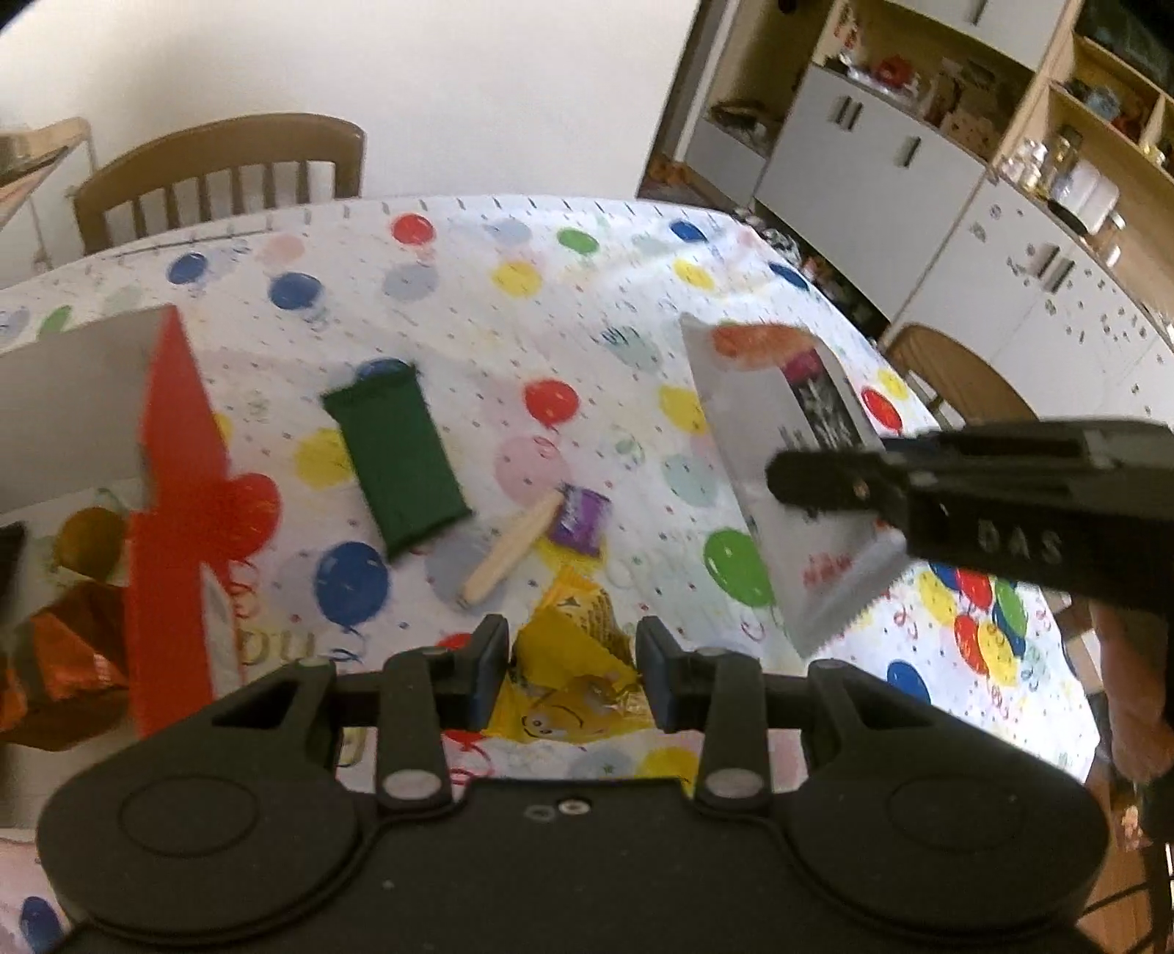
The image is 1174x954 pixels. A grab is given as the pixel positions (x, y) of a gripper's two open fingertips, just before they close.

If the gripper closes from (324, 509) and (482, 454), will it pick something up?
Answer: Yes

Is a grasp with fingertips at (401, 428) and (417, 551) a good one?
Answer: No

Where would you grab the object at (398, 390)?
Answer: [[337, 494], [459, 441]]

